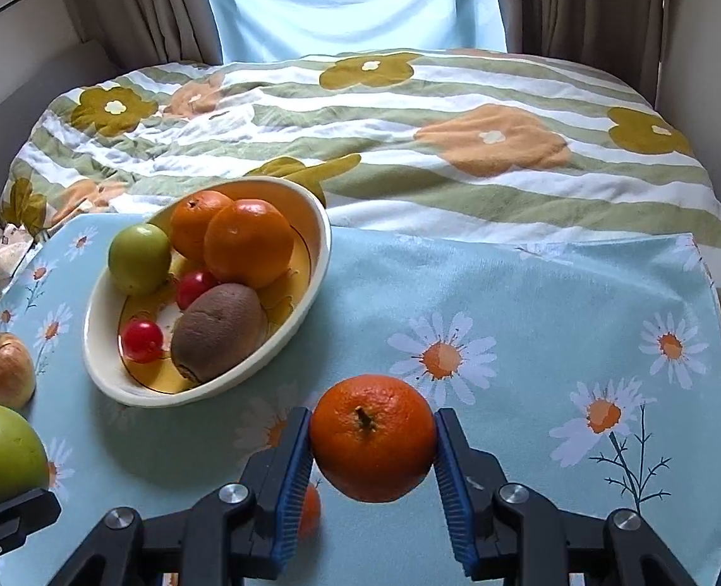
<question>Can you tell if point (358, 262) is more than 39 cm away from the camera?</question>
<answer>No.</answer>
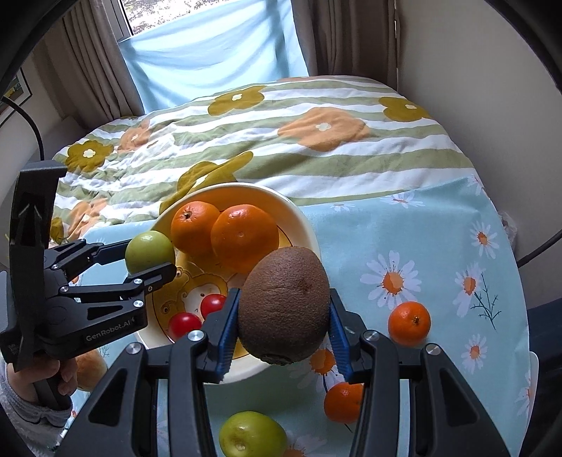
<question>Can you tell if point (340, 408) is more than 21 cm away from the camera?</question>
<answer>No.</answer>
